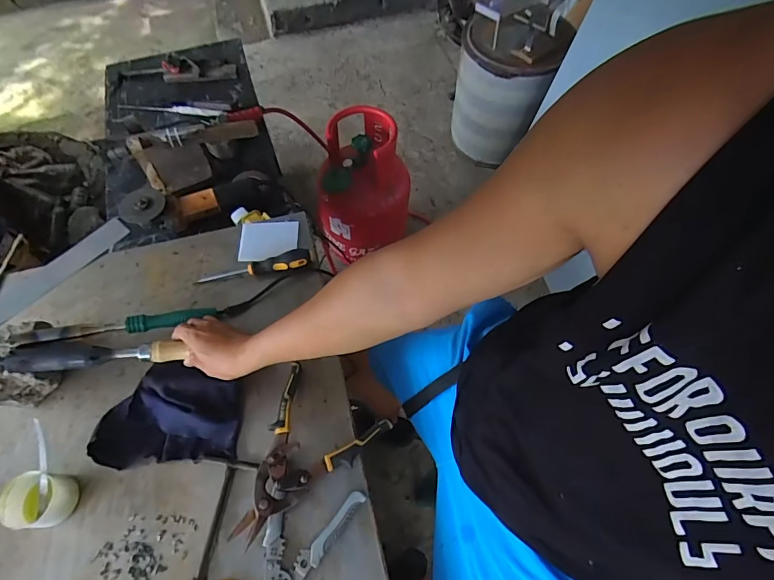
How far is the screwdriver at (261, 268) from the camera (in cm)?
73.1
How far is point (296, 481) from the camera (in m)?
0.565
